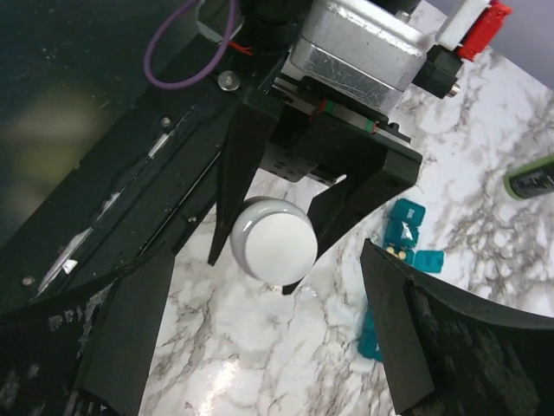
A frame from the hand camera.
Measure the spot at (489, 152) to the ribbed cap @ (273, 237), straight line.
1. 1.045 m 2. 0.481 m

2. 0.481 m

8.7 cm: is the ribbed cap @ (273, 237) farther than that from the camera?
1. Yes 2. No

1. Yes

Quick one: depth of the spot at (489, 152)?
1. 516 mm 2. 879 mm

1. 516 mm

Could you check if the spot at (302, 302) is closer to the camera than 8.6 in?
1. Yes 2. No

2. No

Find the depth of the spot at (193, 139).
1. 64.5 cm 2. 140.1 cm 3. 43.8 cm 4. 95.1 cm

3. 43.8 cm

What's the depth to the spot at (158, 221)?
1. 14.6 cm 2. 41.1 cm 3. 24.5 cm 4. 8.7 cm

2. 41.1 cm

